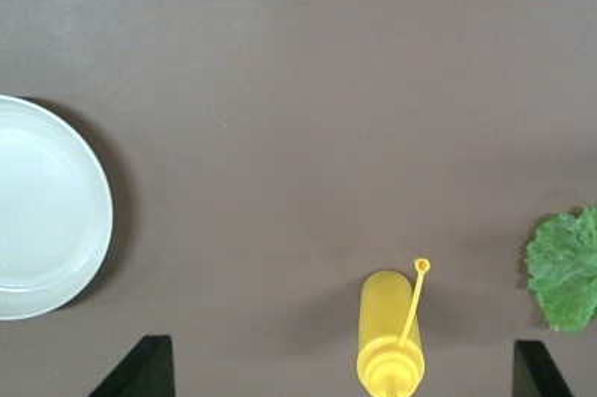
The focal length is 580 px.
If the robot must leave behind whichever item appears nearer the top of the photo, which of the leaf or the yellow squeeze bottle at (390,363) does it take?
1: the leaf 2: the yellow squeeze bottle

2

If the items were numbered upward starting from the bottom of the picture, which of the leaf or the yellow squeeze bottle at (390,363) gets the smaller number?
1: the yellow squeeze bottle 2: the leaf

1

Knock the leaf into the yellow squeeze bottle at (390,363): which way does the yellow squeeze bottle at (390,363) go on camera, right or left?
1: left 2: right

1

If a cloth were dragged sideways across the view toward the left, which would be the final one it met, the yellow squeeze bottle at (390,363) or the leaf?
1: the yellow squeeze bottle 2: the leaf

1

